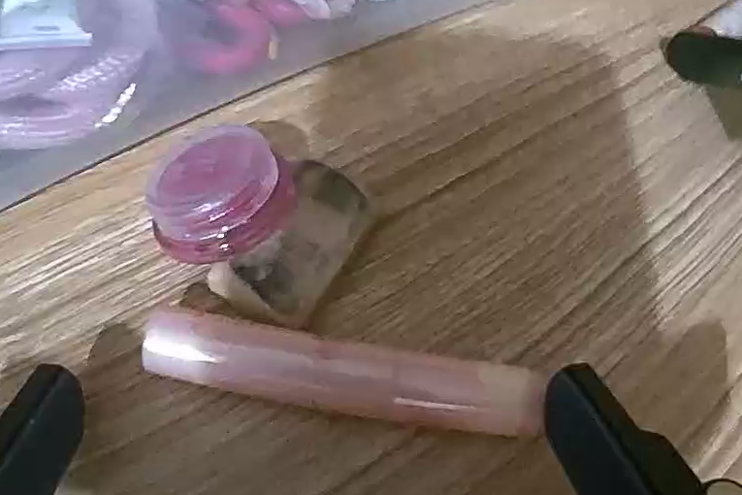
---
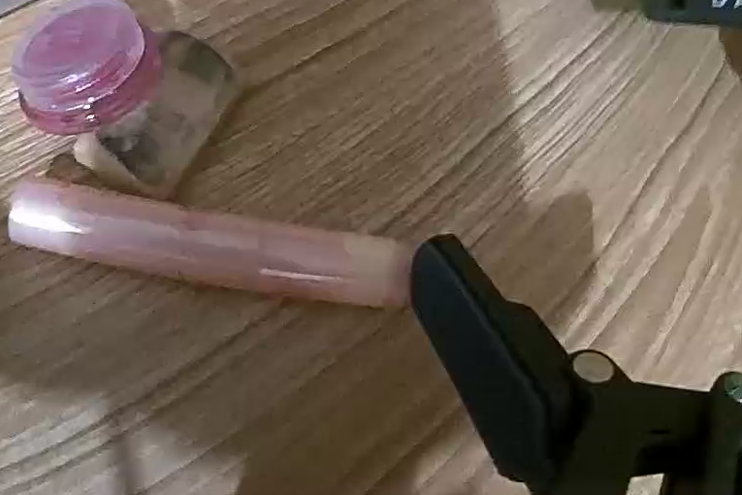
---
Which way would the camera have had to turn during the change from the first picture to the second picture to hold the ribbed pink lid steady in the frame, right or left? left
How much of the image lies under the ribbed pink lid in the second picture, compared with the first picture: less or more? more
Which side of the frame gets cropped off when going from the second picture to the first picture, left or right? right
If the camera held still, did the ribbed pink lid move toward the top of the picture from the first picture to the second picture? yes
